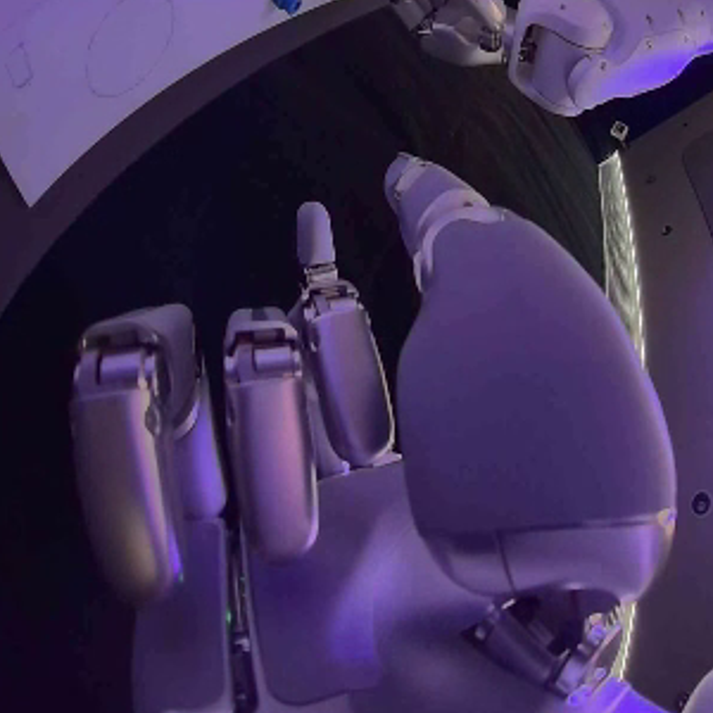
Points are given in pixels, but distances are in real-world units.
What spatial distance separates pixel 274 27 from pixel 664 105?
2.949 meters

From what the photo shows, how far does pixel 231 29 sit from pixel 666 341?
5.772ft

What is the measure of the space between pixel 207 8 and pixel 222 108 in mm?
137

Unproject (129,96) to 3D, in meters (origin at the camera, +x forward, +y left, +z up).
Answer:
(0.158, 0.161, 0.129)

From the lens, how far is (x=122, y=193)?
0.746ft

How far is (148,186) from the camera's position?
0.245m

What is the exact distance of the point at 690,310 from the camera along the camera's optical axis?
957 mm

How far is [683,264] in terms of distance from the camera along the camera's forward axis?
1.049m

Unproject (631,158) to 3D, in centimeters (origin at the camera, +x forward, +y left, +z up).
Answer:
(168.6, -216.0, 117.2)

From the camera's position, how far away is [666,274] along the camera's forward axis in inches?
44.66

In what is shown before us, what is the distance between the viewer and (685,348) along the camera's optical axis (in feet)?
3.059

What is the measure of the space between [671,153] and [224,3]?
8.819 ft

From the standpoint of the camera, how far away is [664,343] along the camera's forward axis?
3.433 ft

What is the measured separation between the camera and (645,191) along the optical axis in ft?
4.756

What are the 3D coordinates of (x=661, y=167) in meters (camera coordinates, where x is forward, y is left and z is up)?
(1.361, -2.094, 0.948)

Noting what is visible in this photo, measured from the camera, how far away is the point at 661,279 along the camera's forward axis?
3.790 feet
